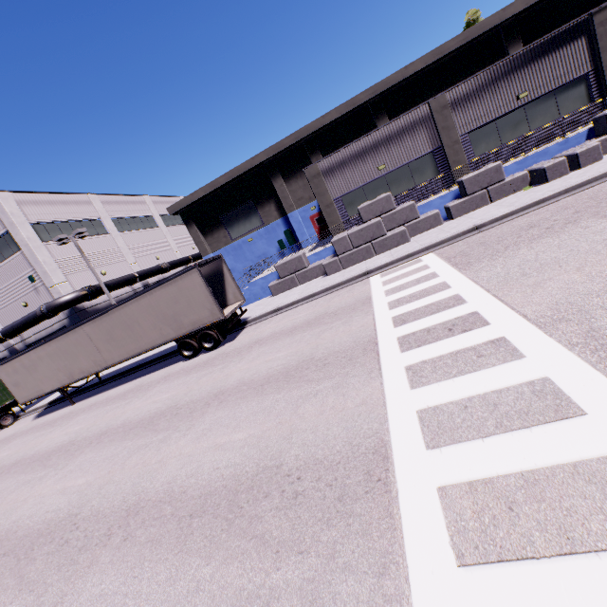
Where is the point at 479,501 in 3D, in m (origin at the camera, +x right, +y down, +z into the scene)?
(1.86, 2.09, 3.20)

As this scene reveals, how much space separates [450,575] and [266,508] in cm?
254

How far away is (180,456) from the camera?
6.83 meters

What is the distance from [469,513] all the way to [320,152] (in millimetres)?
27954

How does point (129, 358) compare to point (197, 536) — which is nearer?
point (197, 536)

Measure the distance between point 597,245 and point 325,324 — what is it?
7.46m

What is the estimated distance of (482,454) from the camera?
3.67m

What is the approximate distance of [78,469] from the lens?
28.6ft

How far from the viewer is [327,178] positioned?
64.5ft

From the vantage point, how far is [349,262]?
1741 centimetres

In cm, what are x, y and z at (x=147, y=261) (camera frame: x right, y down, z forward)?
(-1719, -465, 3344)

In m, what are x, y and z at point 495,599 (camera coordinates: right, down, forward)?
(1.56, 2.41, 2.47)

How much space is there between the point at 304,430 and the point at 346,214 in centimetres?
1692

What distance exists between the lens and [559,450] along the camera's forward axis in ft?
10.9

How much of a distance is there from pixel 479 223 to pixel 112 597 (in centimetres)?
1558

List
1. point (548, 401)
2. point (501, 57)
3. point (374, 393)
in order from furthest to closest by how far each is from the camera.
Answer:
point (501, 57) > point (374, 393) > point (548, 401)

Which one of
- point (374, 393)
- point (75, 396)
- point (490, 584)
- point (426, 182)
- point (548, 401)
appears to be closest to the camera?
point (490, 584)

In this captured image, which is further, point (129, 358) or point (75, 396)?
point (75, 396)

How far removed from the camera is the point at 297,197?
28.1 m

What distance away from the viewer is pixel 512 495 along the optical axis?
311cm

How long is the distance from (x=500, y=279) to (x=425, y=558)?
7.01 metres

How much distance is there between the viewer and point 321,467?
464cm

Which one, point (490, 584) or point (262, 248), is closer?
point (490, 584)
